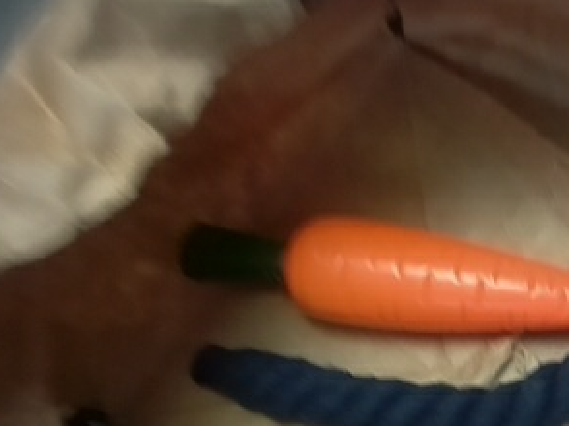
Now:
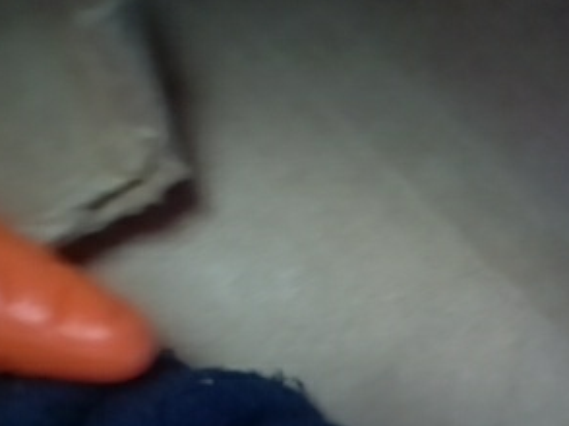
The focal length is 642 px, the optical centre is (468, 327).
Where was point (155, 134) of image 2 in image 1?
out of view
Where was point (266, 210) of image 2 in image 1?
out of view
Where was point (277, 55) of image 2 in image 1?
out of view
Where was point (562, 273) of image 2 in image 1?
out of view
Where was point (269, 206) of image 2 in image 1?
out of view
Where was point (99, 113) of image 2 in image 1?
out of view
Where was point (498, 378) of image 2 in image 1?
out of view
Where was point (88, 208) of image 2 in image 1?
out of view
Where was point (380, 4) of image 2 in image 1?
out of view
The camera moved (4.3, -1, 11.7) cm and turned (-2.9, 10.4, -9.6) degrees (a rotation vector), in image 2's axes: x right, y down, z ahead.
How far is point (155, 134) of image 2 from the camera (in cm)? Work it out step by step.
In image 1: out of view, so can't triangulate
Depth by eye ≈ 6.8 cm
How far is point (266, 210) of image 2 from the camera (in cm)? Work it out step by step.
In image 1: out of view, so can't triangulate
Depth by eye ≈ 7.0 cm
